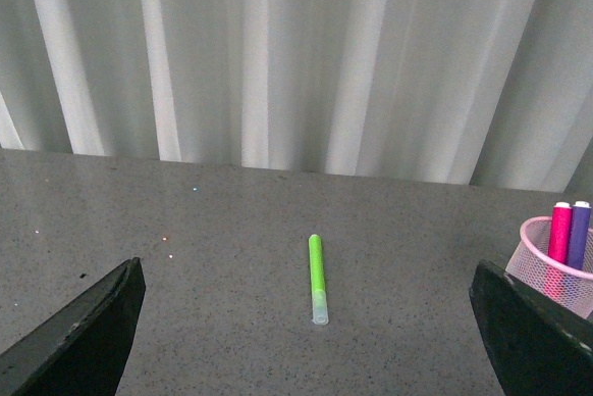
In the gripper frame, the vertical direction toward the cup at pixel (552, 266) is down.
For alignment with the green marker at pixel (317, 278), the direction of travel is right.
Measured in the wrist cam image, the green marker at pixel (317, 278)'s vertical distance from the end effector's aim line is 24.5 centimetres down.
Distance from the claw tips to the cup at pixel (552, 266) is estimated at 38.0 centimetres.
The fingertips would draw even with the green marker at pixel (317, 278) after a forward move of 27.1 centimetres.
